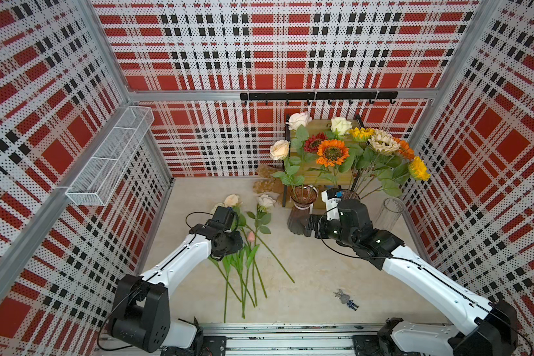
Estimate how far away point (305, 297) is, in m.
0.870
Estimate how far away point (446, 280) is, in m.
0.461
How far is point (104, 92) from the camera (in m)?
0.809
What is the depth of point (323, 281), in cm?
89.9
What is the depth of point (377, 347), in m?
0.736
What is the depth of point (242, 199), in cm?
114.5
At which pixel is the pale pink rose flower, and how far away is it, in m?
(299, 121), 0.796 m
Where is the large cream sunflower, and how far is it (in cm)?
(381, 140), 75.6 cm
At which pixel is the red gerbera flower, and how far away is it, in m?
(311, 143), 0.790 m
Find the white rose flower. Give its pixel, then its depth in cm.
(340, 126), 80.1 cm
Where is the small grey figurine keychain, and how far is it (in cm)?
(344, 298), 83.5 cm
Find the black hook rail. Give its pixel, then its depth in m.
(261, 96), 0.902 m
